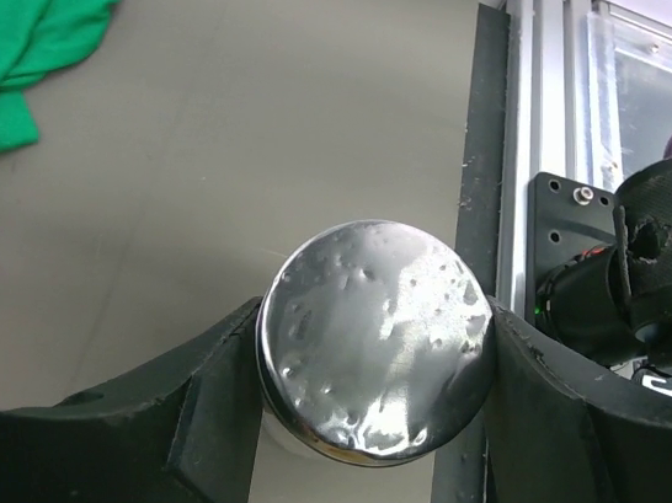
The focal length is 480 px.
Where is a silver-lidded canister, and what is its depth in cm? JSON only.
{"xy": [376, 356], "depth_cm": 10.9}
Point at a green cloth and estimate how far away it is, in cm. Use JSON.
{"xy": [41, 5], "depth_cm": 25.8}
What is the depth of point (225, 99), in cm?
29.3
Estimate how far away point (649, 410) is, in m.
0.065
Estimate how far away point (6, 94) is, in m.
0.250
